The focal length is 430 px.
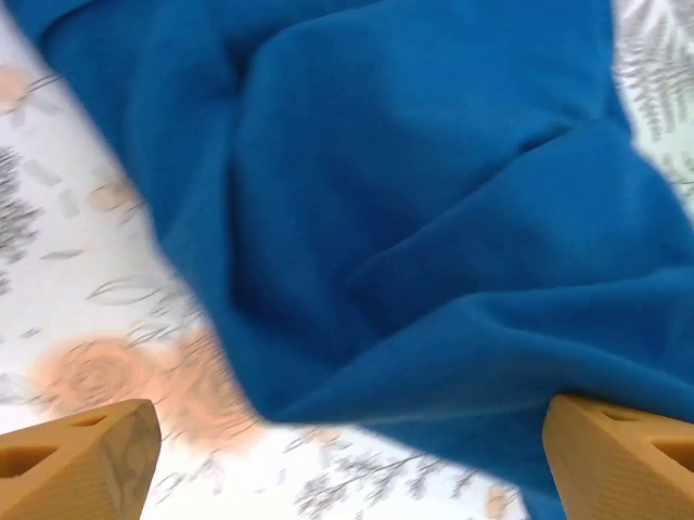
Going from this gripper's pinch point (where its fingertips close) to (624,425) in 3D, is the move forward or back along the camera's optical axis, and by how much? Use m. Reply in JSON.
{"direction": "back", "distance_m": 0.019}

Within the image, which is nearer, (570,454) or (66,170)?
(570,454)

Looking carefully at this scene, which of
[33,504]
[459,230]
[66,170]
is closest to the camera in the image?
[33,504]

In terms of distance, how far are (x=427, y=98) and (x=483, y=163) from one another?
0.03m

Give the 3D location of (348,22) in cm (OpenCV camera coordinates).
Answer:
(0.2, -7.4, 13.2)

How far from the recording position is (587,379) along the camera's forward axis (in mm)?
82

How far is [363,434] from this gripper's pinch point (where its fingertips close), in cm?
9.9

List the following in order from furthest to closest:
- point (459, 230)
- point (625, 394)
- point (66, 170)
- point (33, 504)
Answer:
1. point (66, 170)
2. point (459, 230)
3. point (625, 394)
4. point (33, 504)

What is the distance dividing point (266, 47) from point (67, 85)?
0.07 meters

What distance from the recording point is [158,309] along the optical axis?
150 mm

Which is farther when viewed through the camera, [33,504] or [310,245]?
[310,245]

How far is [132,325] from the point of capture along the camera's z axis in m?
0.15

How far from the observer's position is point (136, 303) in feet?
0.48

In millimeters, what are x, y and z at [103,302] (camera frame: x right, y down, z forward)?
(-80, 14, 143)

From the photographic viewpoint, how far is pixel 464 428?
0.10 metres

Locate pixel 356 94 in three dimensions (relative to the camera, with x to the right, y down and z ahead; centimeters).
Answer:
(0.4, -5.1, 13.0)

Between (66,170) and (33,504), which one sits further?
(66,170)

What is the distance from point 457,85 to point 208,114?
78mm

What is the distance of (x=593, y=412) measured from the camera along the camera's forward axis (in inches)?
3.14

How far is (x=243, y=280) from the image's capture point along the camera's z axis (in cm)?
13.3

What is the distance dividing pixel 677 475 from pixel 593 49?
142 millimetres

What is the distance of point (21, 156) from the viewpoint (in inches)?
5.28

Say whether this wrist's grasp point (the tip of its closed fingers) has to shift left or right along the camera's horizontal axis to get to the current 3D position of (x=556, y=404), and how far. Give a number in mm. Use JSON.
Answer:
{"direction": "right", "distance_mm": 43}

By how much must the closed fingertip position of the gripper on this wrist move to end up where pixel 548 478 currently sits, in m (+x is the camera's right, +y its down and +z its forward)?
(0.048, 0.018, 0.009)

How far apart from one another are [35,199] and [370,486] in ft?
0.55

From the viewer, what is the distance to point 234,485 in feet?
0.52
